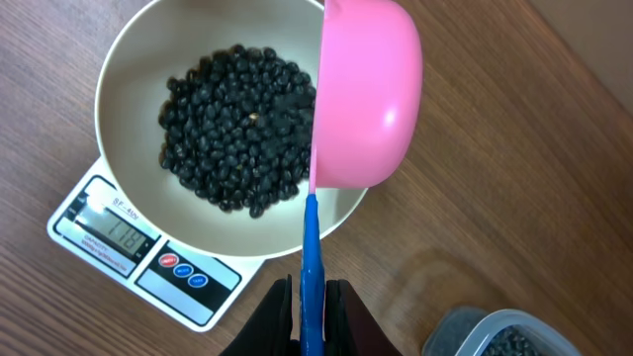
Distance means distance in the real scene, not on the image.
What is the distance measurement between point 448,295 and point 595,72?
315mm

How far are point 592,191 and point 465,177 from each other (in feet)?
0.57

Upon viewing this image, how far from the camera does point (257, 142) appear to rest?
0.24 meters

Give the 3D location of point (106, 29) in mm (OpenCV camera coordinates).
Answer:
(-173, -124, 266)

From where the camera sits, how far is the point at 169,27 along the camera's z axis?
0.20 metres

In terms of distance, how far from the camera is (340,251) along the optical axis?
30.9 cm

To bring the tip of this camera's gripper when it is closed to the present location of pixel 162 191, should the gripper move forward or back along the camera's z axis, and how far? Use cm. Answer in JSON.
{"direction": "forward", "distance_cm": 12.0}

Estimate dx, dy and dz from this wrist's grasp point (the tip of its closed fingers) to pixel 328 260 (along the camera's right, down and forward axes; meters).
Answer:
(0.015, 0.045, 0.213)

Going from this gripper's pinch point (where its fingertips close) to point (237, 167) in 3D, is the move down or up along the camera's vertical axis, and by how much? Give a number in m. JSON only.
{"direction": "up", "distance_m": 0.042}

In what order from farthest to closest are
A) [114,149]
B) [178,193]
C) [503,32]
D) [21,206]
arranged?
[503,32] → [21,206] → [178,193] → [114,149]

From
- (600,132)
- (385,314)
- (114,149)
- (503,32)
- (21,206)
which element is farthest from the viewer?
(600,132)

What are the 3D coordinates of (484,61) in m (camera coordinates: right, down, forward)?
(0.184, -0.125, 0.343)

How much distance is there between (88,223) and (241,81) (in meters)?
0.16

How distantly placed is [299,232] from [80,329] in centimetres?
21.0

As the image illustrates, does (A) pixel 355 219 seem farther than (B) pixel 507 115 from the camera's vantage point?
No

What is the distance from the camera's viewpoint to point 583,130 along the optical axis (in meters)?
0.37

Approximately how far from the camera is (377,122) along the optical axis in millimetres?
106

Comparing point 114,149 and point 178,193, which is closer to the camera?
point 114,149

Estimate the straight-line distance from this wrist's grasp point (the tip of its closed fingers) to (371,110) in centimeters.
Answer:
6.1

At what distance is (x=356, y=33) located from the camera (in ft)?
0.34

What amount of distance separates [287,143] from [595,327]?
431 millimetres

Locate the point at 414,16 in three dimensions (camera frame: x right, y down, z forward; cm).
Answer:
(10.4, -16.5, 32.6)

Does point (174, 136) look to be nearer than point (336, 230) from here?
Yes

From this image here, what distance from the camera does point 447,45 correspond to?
33.4 cm

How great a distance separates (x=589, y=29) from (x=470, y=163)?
0.23 meters

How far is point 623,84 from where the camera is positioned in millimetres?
383

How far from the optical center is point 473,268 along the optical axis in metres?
0.34
